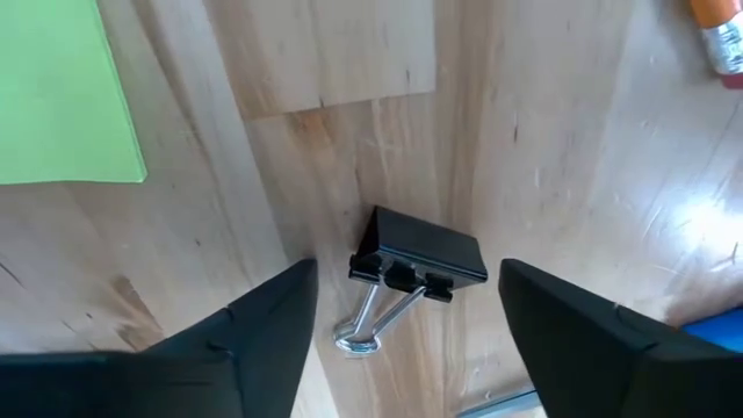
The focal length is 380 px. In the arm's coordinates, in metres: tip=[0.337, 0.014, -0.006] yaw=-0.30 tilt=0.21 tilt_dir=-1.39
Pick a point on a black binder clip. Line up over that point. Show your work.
Black binder clip: pixel (418, 266)
Where the gripper would land: (415, 273)
Offset right in the picture: about -0.001 m
Offset up in the picture: about 0.011 m
Picture right, in the arm's axes = (cos(yaw), sin(yaw)) = (cos(-0.30), sin(-0.30)) = (0.955, -0.296)
Picture up, in the arm's axes = (-sin(yaw), cos(yaw)) = (0.296, 0.955)
Move = offset right * picture right + offset up * picture up = -0.001 * (0.955, -0.296) + 0.011 * (0.296, 0.955) = (0.002, 0.011) m
Goal = tip + move = (0.337, 0.014) + (0.002, 0.011) = (0.339, 0.025) m
Distance to move = sqrt(0.002^2 + 0.011^2) = 0.011 m
Lined up already (within 0.02 m)? 0.011 < 0.02, so yes
